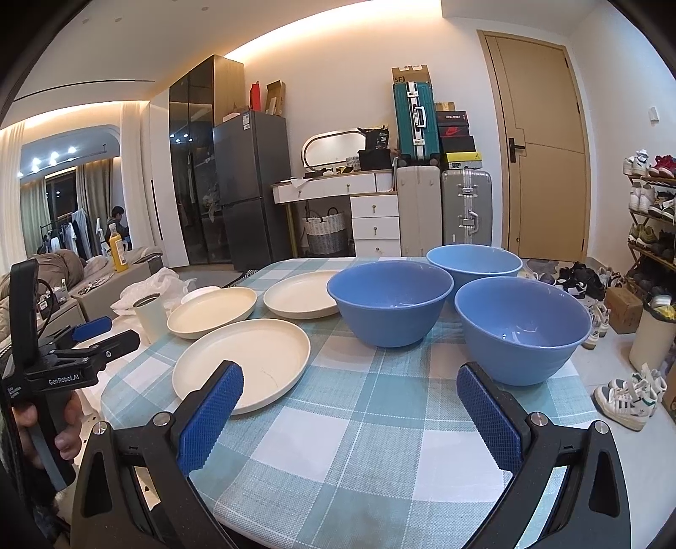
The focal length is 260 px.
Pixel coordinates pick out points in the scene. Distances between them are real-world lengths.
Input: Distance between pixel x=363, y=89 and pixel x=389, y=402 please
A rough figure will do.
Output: approximately 2.7 metres
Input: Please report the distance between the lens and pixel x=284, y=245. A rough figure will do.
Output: approximately 2.5 metres
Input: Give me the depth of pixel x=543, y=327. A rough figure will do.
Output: approximately 0.3 metres
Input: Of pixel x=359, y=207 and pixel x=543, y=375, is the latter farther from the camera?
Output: no
